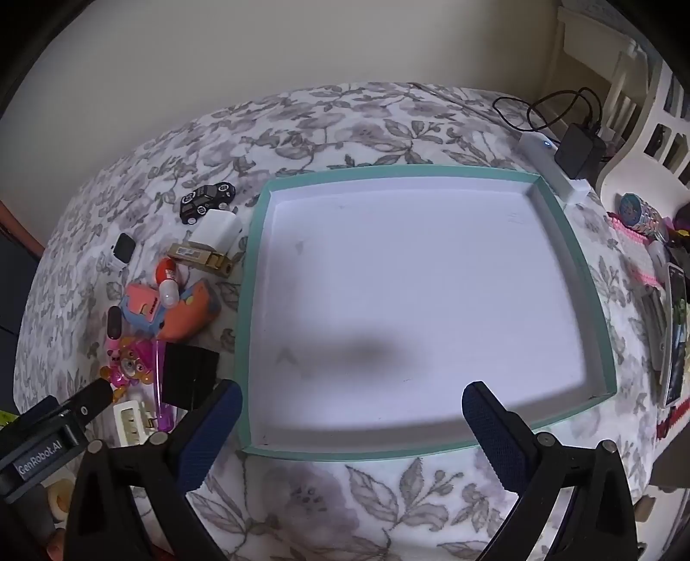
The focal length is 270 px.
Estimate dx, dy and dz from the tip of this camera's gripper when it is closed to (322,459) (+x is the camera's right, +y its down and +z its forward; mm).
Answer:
(-17, 56, 10)

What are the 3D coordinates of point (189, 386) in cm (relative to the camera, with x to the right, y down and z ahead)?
(-11.9, 6.1, 16.5)

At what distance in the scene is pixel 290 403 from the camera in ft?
0.587

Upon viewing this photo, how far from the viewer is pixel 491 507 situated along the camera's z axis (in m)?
0.132

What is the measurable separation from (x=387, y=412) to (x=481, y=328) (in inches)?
3.71

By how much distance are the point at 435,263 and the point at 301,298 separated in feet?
0.370

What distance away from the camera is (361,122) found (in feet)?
0.991

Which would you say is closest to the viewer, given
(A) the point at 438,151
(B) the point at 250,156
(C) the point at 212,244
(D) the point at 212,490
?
(D) the point at 212,490

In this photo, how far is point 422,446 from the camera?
15.9 centimetres

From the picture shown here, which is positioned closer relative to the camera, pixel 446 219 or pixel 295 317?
pixel 295 317

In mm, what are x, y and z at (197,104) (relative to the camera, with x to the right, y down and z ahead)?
(-325, -425, 374)

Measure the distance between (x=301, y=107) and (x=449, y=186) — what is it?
11.37 inches

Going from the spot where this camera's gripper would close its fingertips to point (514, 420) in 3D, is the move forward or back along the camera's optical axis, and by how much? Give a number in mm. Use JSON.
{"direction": "back", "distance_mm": 60}

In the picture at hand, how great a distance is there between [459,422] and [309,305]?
0.467 feet

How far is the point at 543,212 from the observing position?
0.215m

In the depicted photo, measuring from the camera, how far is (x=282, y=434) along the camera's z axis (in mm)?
171

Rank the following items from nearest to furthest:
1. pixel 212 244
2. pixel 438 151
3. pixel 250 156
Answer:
pixel 212 244 < pixel 438 151 < pixel 250 156

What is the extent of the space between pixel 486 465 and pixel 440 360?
0.090 metres

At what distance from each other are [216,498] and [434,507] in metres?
0.168

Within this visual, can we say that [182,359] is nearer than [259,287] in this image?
Yes

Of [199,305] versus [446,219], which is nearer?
[199,305]

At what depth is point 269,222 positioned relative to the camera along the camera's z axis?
236mm

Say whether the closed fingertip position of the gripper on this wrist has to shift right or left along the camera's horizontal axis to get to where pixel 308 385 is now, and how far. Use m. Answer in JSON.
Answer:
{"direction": "left", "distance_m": 0.031}

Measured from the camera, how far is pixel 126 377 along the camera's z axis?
0.571 feet

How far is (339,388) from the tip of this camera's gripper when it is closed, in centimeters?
5.6

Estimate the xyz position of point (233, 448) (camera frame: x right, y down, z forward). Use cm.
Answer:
(-9.0, 11.1, 16.9)

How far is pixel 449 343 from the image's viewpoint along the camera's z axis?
18.4 cm
